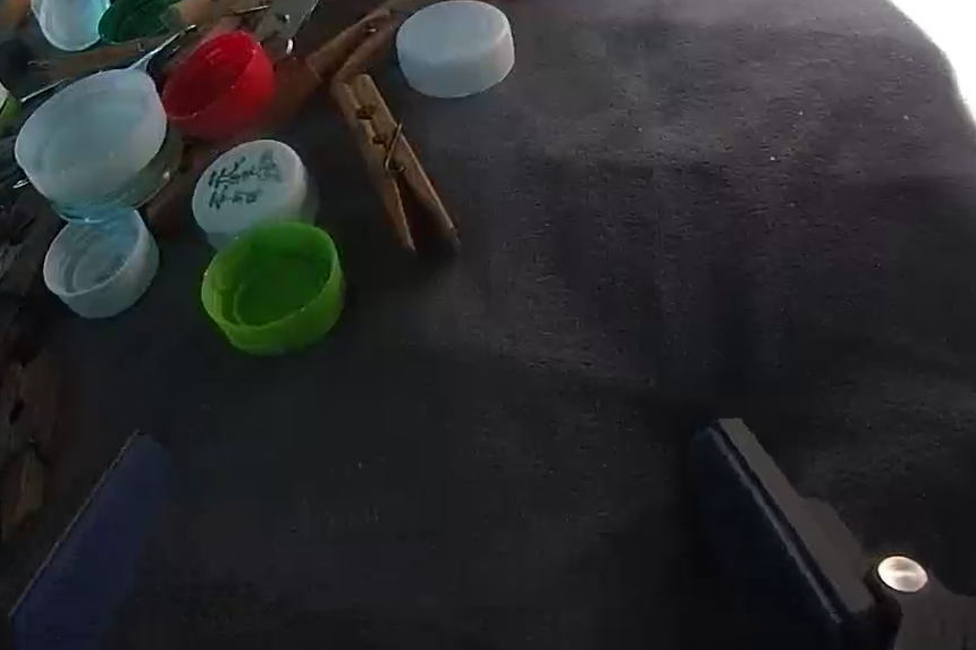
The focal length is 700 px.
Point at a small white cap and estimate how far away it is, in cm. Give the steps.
Location: (454, 51)
Edge pixels: (399, 60), (512, 37)
Span in the image = sqrt((512 - 399)^2 + (60 - 37)^2) = 115 px
Physical span: about 3.1 cm
Depth = focal length * physical span / span in the image = 700 * 3.1 / 115 = 18.9 cm
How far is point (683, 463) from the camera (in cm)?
10.6
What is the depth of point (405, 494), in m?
0.115
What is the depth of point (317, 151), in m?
0.177
